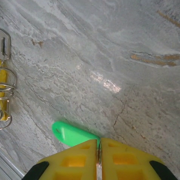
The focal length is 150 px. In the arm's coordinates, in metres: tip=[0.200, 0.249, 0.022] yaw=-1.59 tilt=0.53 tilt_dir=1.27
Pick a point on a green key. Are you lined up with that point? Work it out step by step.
Green key: pixel (70, 133)
Spot straight below the gripper: (105, 137)
Gap right in the picture ≈ -0.027 m
Gap up in the picture ≈ -0.003 m
Picture right, in the arm's axes = (cos(yaw), sin(yaw)) = (cos(-1.59), sin(-1.59)) = (-0.019, -1.000)
Picture up, in the arm's axes = (-sin(yaw), cos(yaw)) = (1.000, -0.019)
Move = gap right * picture right + gap up * picture up = -0.027 * (-0.019, -1.000) + (-0.003) * (1.000, -0.019) = (-0.002, 0.027) m
Target = tip + move = (0.200, 0.249) + (-0.002, 0.027) = (0.198, 0.276) m
Distance to move = sqrt((-0.002)^2 + 0.027^2) = 0.027 m
Lined up (within 0.02 m)? 0.027 >= 0.02, so no
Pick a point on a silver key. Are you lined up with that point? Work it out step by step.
Silver key: pixel (1, 42)
Spot straight below the gripper: (105, 137)
Gap right in the picture ≈ -0.097 m
Gap up in the picture ≈ 0.066 m
Picture right, in the arm's axes = (cos(yaw), sin(yaw)) = (cos(-1.59), sin(-1.59)) = (-0.019, -1.000)
Picture up, in the arm's axes = (-sin(yaw), cos(yaw)) = (1.000, -0.019)
Move = gap right * picture right + gap up * picture up = -0.097 * (-0.019, -1.000) + 0.066 * (1.000, -0.019) = (0.068, 0.096) m
Target = tip + move = (0.200, 0.249) + (0.068, 0.096) = (0.268, 0.345) m
Distance to move = sqrt(0.068^2 + 0.096^2) = 0.118 m
Lined up (within 0.02 m)? 0.118 >= 0.02, so no
